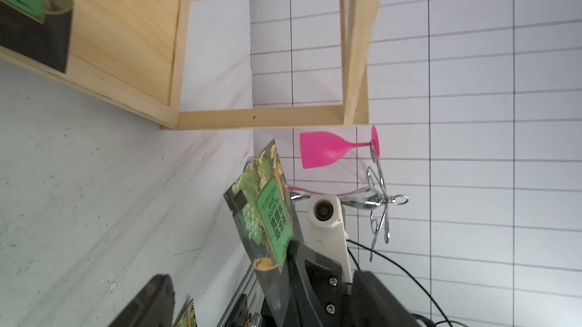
Q1. Is the axis the gripper points along more than 4 cm away from the held packet at (267, 218)? (Y/N)
A1. N

Q2. So if the arm pushes the gripper 3 cm forward, do the fingertips end up past the held packet at (267, 218) or not? (Y/N)
A2. N

